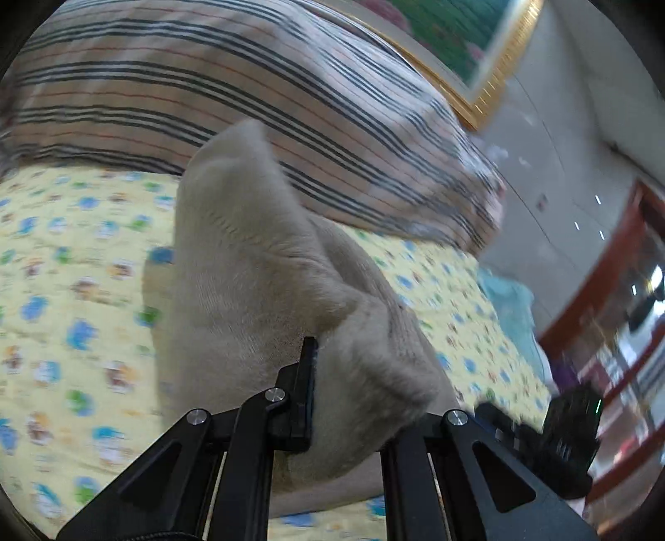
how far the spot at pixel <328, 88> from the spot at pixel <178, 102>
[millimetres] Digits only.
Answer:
242
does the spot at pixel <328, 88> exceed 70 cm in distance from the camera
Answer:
nope
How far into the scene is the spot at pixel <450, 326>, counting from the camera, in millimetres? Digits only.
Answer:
429
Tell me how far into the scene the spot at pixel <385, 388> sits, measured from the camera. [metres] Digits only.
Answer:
0.076
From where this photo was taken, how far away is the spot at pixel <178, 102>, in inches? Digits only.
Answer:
10.6
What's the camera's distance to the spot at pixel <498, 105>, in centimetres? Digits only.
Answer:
66.0
